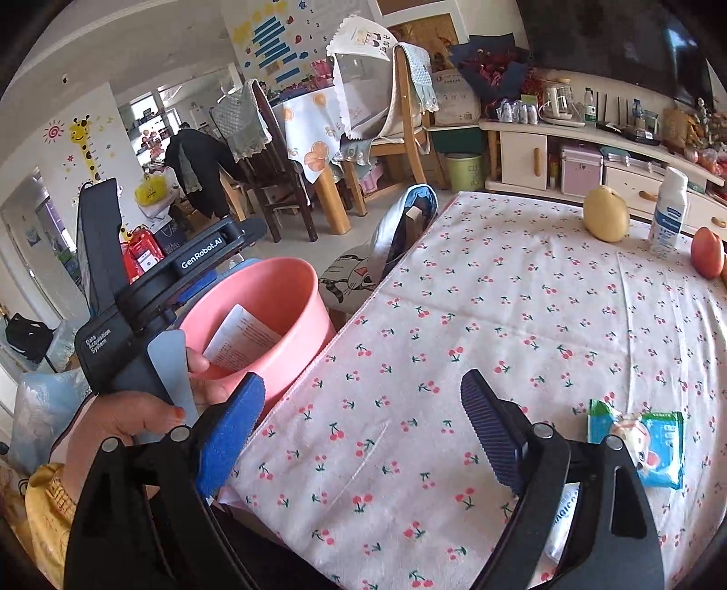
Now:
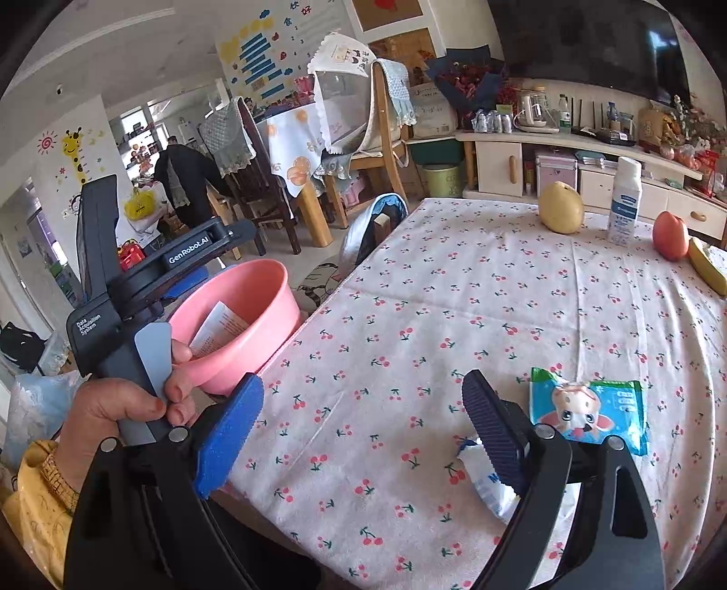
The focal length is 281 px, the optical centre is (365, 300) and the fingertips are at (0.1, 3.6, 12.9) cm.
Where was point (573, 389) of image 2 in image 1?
[628, 424]
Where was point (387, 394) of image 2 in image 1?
[439, 426]
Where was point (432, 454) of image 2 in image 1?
[487, 494]
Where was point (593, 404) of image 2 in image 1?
[644, 440]
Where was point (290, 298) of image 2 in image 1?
[320, 305]
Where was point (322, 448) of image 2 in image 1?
[366, 486]
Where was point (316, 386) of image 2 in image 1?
[355, 413]
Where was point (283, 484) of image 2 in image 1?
[322, 525]
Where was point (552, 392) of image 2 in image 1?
[610, 428]
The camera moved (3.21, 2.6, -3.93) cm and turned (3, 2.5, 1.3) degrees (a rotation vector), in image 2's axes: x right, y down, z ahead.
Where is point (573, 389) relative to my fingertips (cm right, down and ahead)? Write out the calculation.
In image 1: (628, 424)
Lens distortion: too large to triangulate
Depth by eye ≈ 16.4 cm
Right of the camera ≈ 16.1 cm
Down from the camera ≈ 6.9 cm
From the fingertips = (right, down, depth) − fingertips = (16.1, 6.9, 16.4) − (0.1, 3.6, 12.9) = (16.0, 3.3, 3.5) cm
If I closed now, would that point be between the fingertips? no
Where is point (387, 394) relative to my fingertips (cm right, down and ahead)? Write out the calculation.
In image 1: (439, 426)
Lens distortion: too large to triangulate
Depth by eye ≈ 23.4 cm
Right of the camera ≈ 1.9 cm
Down from the camera ≈ 8.2 cm
From the fingertips = (right, down, depth) − fingertips = (1.9, 8.2, 23.4) − (0.1, 3.6, 12.9) = (1.8, 4.6, 10.5) cm
If I closed now, would that point be between the fingertips? no
